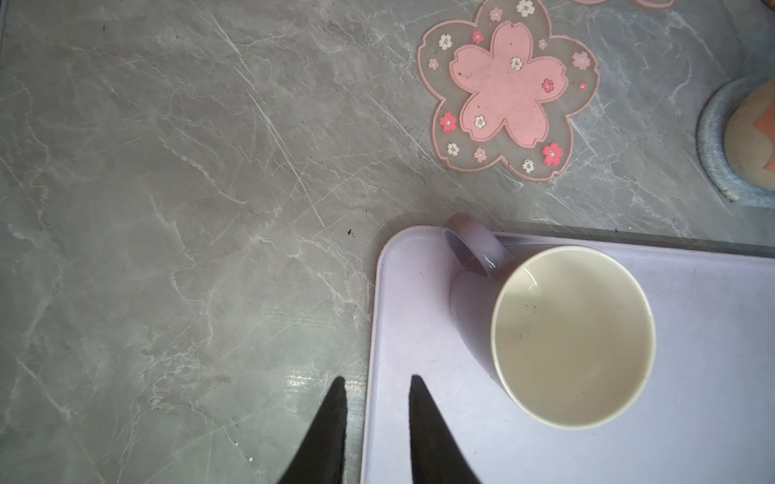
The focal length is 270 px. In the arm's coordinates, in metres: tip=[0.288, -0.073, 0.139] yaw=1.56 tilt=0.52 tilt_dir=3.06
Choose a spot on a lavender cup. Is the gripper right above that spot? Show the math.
Lavender cup: at (572, 335)
Going straight down, the gripper lands at: (368, 312)
Offset right in the picture ≈ 0.137 m
Offset up in the picture ≈ -0.007 m
Picture right, in the arm's axes = (cos(yaw), sin(yaw)) = (cos(1.56), sin(1.56)) = (0.011, 1.000)
Picture up, in the arm's axes = (-sin(yaw), cos(yaw)) = (-1.000, 0.011)
Move = offset right × picture right + offset up × picture up = 0.137 × (0.011, 1.000) + (-0.007) × (-1.000, 0.011) = (0.009, 0.137) m
New position = tip + move = (0.288, -0.073) + (0.009, 0.137) = (0.297, 0.064) m
Length of the move = √(0.009² + 0.137²) = 0.137 m
Lined up (within 0.02 m)? 0.137 ≥ 0.02, so no
